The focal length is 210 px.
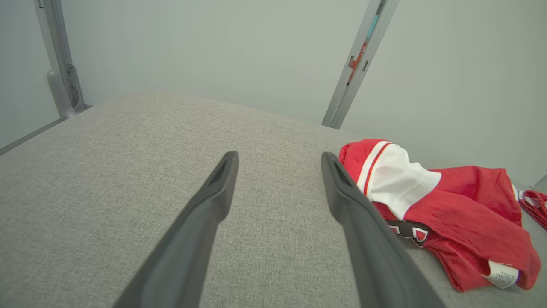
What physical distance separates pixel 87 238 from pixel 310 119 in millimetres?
713

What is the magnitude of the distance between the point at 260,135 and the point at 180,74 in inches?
21.28

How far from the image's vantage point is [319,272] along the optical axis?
7.71 inches

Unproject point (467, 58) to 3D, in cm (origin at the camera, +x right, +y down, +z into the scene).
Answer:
(61.9, -28.3, 63.6)

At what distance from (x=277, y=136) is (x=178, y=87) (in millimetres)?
560

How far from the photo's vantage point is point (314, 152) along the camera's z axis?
35.7 centimetres

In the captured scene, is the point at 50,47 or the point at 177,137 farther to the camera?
the point at 50,47

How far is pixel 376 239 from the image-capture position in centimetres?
6.2

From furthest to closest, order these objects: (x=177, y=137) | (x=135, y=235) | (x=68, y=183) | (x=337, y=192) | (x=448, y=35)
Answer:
(x=448, y=35)
(x=177, y=137)
(x=68, y=183)
(x=135, y=235)
(x=337, y=192)

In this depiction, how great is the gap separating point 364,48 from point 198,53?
543mm

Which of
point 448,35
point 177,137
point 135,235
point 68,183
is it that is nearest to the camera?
point 135,235

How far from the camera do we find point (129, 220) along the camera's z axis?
0.194 metres

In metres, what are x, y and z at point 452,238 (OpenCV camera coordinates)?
(0.195, 0.100, 0.219)

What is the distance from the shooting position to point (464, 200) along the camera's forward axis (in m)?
0.234

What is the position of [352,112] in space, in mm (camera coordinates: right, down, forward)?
(291, -127, 767)

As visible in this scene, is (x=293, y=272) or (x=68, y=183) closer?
(x=293, y=272)

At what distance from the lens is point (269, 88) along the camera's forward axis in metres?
0.743

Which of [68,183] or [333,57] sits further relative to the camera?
[333,57]

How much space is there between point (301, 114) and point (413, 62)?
0.399 m

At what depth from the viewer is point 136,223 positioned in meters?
0.194

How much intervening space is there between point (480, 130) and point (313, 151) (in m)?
0.821

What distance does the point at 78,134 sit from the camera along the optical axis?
0.916 feet

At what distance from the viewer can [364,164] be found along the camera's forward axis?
0.849 feet
